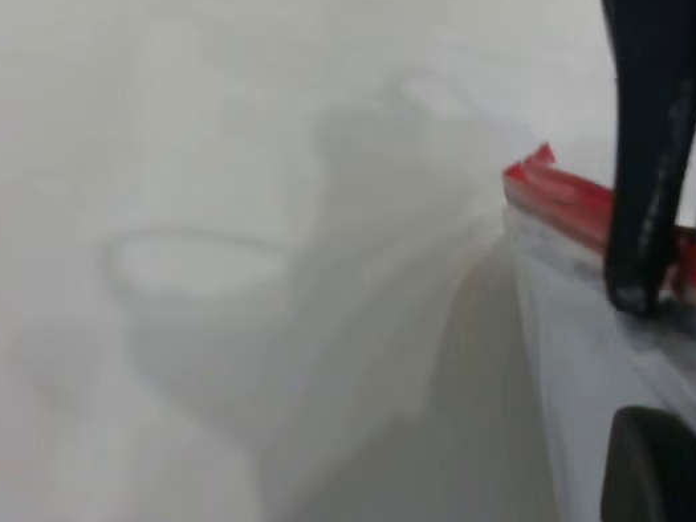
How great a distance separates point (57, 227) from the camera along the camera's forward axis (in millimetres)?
320

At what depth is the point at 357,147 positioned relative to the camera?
1.328 ft

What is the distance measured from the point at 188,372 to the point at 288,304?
0.172 ft

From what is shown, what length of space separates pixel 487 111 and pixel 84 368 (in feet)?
0.893

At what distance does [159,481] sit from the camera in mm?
261

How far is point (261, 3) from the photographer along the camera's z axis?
46.8 centimetres

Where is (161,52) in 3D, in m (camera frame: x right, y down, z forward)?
(-0.093, -0.104, 0.412)

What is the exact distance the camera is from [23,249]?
30.8 cm

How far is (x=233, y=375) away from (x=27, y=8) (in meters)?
0.229

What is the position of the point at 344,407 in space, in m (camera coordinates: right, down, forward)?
(-0.001, 0.054, 0.300)

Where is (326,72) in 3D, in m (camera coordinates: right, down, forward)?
(-0.011, -0.102, 0.440)

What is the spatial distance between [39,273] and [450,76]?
264 millimetres

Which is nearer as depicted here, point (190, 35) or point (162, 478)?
point (162, 478)

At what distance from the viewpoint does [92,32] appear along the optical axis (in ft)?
1.338

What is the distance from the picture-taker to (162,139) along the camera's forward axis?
0.370 metres

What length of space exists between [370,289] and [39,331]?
13.0 centimetres

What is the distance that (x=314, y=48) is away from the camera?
1.484 feet

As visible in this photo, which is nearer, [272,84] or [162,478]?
[162,478]

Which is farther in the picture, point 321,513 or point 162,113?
point 162,113

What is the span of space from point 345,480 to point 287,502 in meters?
0.023

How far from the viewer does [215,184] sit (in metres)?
0.360
